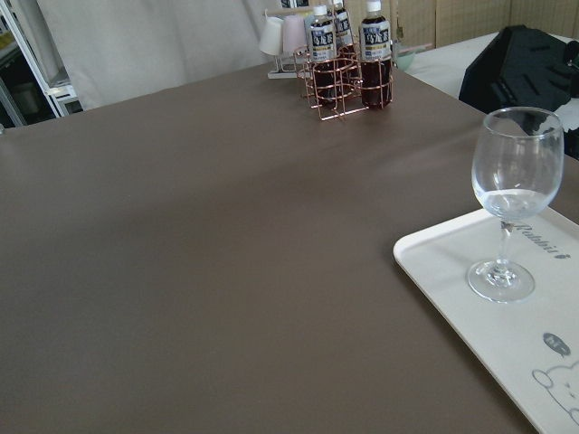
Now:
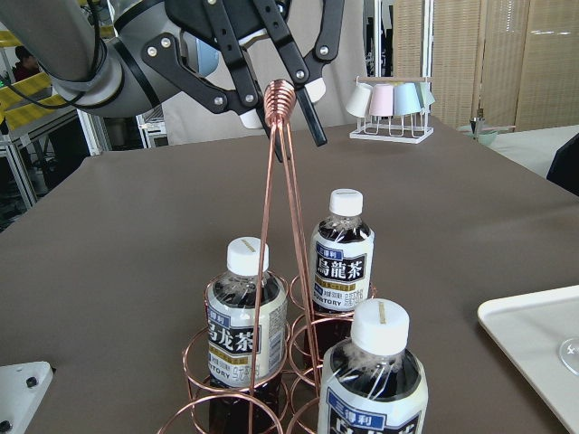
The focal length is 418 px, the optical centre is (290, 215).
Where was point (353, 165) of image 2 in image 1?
[273, 110]
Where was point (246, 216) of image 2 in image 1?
[168, 184]
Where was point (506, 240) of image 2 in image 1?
[421, 171]
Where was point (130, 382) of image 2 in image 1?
[63, 382]
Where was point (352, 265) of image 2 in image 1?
moved
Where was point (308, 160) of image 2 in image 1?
[227, 110]
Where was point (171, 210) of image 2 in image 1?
[87, 188]
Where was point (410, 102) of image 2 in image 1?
hidden
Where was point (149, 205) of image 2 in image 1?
[63, 186]
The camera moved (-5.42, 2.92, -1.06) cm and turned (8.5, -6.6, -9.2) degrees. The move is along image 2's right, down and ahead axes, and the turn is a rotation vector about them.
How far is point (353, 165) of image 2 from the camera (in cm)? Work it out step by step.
Match in image 1: (273, 110)
Lens distortion: small
With the camera's turn undone = (273, 110) rotated by (-8.5, 6.6, 9.2) degrees = (333, 176)
Parallax in x = 333 - 353 = -20 px
Pixels from centre = 333 - 290 = 43 px
Depth = (focal length * move right - pixels from centre * move ahead) / parallax = (418 * (-5.42) - 43 * (-1.06)) / (-20) = (-2265.56 - (-45.58)) / (-20) = -2219.98 / (-20) = 111.0 cm
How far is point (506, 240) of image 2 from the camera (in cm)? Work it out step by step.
Match in image 1: (421, 171)
Lens distortion: small
With the camera's turn undone = (421, 171) rotated by (-8.5, 6.6, 9.2) degrees = (476, 259)
Parallax in x = 476 - 506 = -30 px
Pixels from centre = 476 - 290 = 186 px
Depth = (focal length * move right - pixels from centre * move ahead) / parallax = (418 * (-5.42) - 186 * (-1.06)) / (-30) = (-2265.56 - (-197.16)) / (-30) = -2068.4 / (-30) = 68.9 cm
